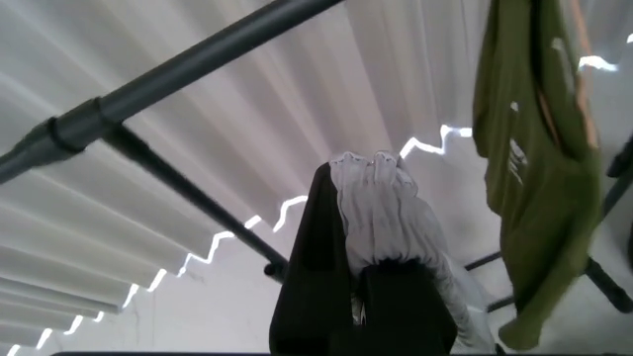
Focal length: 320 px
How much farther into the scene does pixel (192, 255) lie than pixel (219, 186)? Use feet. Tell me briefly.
It's 0.9ft farther away.

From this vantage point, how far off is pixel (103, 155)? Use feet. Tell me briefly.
It's about 3.3ft away.

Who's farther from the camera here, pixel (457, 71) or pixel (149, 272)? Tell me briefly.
That's pixel (149, 272).

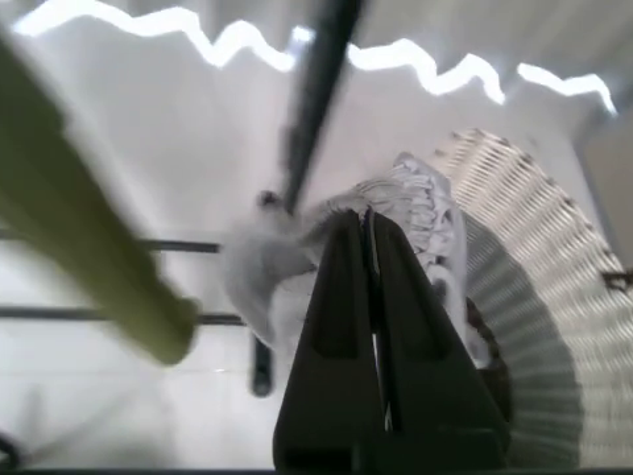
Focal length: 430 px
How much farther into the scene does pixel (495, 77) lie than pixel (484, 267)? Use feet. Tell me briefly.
It's 1.7ft farther away.

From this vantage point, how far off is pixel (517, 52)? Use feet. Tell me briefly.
It's about 3.6ft away.

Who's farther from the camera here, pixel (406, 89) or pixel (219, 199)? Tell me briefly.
That's pixel (406, 89).

